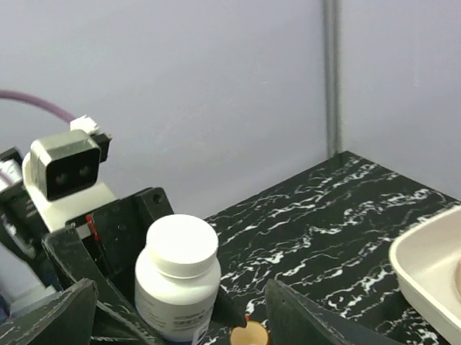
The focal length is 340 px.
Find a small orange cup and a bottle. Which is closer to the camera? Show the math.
Small orange cup: at (251, 341), depth ≈ 52.9 cm
Bottle: at (177, 287), depth ≈ 18.1 cm
Comparison: 18.1 < 52.9
Closer: bottle
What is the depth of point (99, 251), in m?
0.255
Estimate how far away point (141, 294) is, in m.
0.196
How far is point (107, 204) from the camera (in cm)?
25.7
